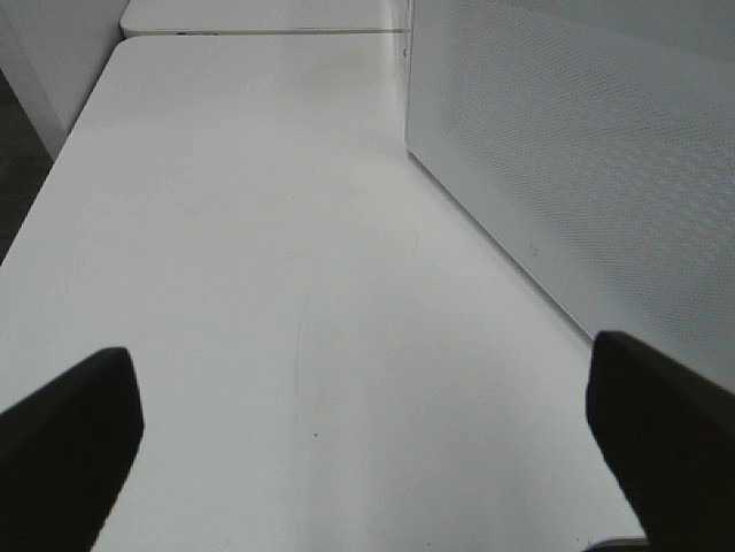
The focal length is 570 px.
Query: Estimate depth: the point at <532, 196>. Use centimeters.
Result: around 40.8cm
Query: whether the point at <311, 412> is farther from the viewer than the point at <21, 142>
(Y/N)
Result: N
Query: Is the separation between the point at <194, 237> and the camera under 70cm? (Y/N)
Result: Y
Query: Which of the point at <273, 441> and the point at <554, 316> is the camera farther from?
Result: the point at <554, 316>
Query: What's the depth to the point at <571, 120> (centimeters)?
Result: around 34.8cm
